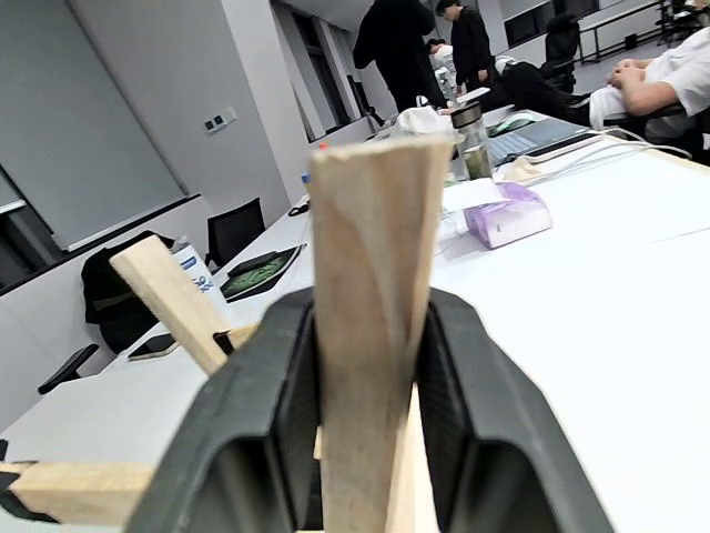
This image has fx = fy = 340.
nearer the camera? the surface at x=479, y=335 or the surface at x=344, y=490 The surface at x=479, y=335.
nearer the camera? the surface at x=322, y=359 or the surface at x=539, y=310 The surface at x=322, y=359.
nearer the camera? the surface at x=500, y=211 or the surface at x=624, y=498 The surface at x=624, y=498.
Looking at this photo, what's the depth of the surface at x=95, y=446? Around 48.1 centimetres.
